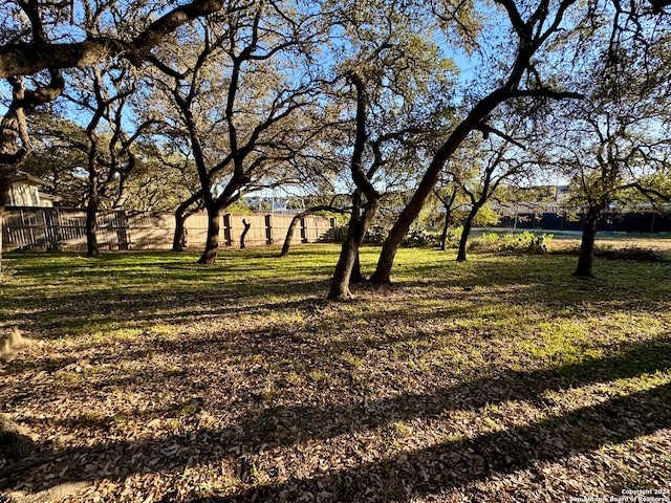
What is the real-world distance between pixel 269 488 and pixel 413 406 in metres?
1.32

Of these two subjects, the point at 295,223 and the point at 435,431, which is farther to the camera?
the point at 295,223

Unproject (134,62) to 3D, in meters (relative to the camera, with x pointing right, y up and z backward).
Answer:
(-2.07, 1.95, -3.12)

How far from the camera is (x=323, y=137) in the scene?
752 centimetres

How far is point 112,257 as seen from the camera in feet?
36.0

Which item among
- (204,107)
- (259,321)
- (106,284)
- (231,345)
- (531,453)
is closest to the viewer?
(531,453)

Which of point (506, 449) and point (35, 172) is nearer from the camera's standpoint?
point (506, 449)

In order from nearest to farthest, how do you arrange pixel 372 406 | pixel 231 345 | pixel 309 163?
1. pixel 372 406
2. pixel 231 345
3. pixel 309 163

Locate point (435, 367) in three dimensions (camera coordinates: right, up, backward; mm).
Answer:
(1071, -1240, -3232)

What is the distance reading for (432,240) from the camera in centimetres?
1834

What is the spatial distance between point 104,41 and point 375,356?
157 inches

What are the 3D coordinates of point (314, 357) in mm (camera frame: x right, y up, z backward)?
(-243, -1205, -3420)

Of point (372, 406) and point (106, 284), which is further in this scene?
point (106, 284)

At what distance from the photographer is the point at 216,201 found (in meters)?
10.1

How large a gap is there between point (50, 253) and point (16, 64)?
12535 millimetres

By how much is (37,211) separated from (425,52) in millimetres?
13806

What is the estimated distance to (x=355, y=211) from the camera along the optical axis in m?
5.92

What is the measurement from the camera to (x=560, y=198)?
12.4 meters

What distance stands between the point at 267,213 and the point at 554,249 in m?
15.7

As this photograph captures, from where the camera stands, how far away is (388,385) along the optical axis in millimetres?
2873

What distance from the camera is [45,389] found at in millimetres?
2611

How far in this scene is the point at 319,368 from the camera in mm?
3186

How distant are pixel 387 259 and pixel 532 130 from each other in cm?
372
